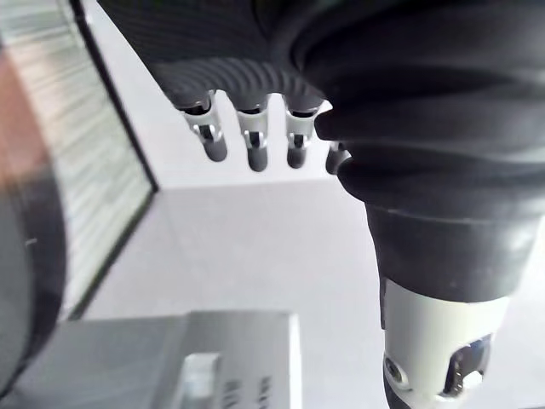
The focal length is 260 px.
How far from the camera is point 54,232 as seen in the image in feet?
0.515

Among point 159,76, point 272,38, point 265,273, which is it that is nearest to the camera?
point 272,38

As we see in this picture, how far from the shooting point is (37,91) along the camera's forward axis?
805 mm

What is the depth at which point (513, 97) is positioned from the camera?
4.4 centimetres

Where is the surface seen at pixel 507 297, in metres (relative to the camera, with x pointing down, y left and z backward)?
(0.025, -0.067, -0.075)

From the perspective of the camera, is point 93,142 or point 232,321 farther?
point 93,142

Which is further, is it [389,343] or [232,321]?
[232,321]

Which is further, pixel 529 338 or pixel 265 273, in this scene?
pixel 265 273

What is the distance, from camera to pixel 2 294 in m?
0.152

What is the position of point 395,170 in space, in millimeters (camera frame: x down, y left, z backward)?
(-10, -28, -63)

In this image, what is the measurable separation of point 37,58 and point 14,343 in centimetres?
106.0

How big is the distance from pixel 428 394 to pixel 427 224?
0.249ft

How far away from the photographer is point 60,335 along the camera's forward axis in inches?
10.17

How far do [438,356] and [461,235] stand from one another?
53 mm

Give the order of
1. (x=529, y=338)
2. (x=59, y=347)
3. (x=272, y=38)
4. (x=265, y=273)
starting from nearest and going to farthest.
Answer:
1. (x=272, y=38)
2. (x=59, y=347)
3. (x=529, y=338)
4. (x=265, y=273)

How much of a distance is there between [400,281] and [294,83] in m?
0.076

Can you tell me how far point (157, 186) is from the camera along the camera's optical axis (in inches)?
58.64

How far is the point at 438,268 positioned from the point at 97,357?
300 millimetres

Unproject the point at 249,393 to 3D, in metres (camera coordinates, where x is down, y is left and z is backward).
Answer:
(0.147, 0.025, -0.209)

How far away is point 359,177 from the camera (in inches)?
2.77

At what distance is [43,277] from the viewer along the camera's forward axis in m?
0.158

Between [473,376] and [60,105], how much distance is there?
48.61 inches

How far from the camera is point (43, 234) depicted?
0.489ft
